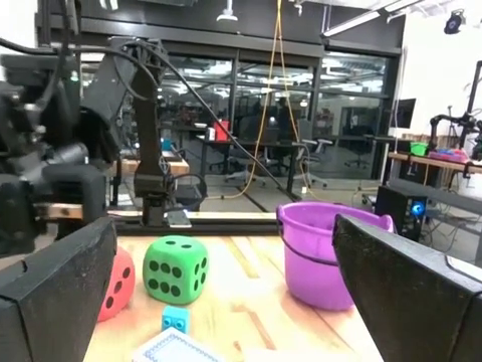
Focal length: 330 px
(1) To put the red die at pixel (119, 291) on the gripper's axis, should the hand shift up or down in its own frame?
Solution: down
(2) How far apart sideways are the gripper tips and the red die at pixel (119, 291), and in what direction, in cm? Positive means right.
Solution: -11.9
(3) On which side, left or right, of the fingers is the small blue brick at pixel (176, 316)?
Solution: left
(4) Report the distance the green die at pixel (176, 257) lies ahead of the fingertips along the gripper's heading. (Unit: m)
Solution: 0.299
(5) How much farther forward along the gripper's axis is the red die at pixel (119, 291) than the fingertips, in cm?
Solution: 26.3
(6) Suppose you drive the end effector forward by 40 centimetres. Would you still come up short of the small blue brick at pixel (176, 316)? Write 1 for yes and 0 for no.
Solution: 0
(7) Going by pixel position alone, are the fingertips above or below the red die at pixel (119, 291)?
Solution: above
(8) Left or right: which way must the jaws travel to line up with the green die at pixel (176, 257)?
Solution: left
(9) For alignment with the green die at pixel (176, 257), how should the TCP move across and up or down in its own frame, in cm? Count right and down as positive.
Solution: [-4.5, 21.4]
